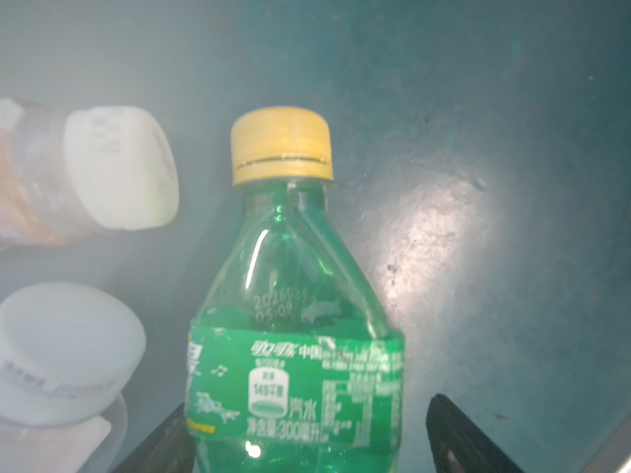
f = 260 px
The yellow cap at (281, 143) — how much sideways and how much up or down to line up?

0.8 cm left, then 7.9 cm up

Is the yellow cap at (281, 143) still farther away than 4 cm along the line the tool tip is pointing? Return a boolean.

false

